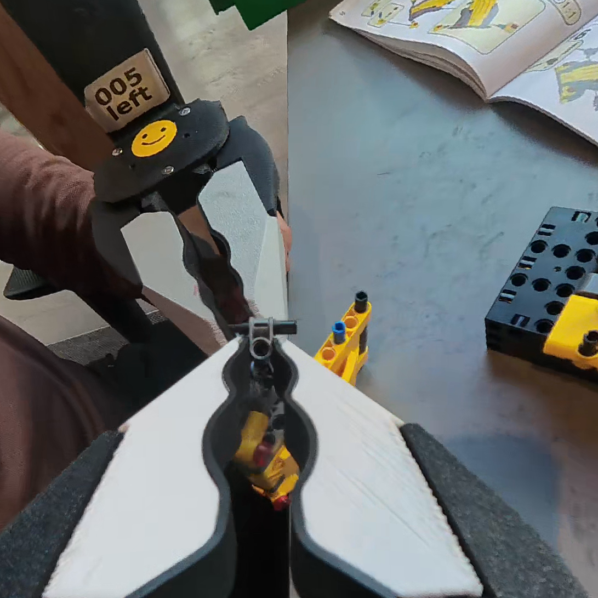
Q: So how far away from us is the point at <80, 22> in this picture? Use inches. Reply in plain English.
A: Measured from the camera, the point at <80, 22> is 7.7 in away.
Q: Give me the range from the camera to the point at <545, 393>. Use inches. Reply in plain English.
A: The point at <545, 393> has a depth from the camera of 7.0 in.
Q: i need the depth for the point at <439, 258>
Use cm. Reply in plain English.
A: Looking through the camera, the point at <439, 258> is about 23.3 cm away.
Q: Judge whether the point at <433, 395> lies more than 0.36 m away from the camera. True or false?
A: False
